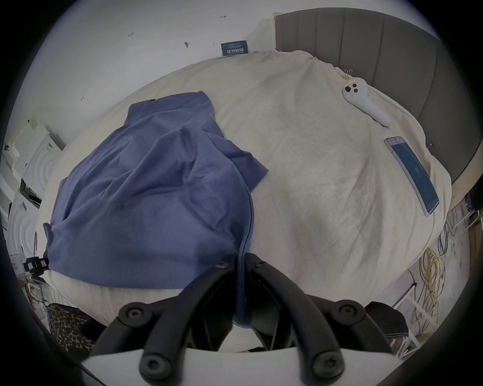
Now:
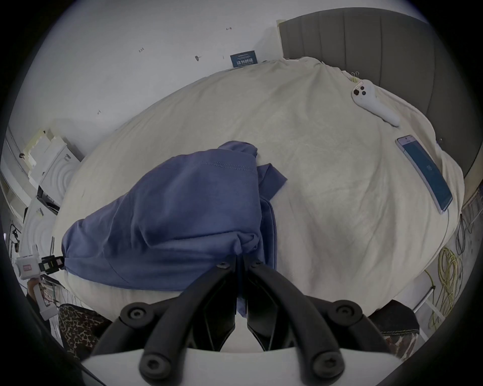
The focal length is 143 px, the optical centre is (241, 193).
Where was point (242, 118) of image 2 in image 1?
[226, 106]
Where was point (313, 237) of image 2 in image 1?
[296, 234]
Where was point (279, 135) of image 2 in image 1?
[265, 125]
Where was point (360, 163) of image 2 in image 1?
[348, 159]
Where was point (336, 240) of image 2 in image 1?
[320, 238]
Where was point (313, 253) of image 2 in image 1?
[296, 251]
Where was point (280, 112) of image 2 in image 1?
[267, 102]
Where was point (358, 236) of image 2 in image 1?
[343, 234]
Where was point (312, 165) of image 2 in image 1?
[297, 158]
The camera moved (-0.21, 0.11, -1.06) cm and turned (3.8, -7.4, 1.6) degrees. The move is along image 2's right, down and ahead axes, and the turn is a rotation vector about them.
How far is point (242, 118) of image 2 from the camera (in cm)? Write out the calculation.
Match in image 1: (226, 106)
Lens distortion: too large to triangulate
Depth by eye ≈ 24.0 cm
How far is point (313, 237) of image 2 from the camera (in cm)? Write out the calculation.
Match in image 1: (296, 234)
Lens distortion: too large to triangulate
Depth by eye ≈ 11.6 cm
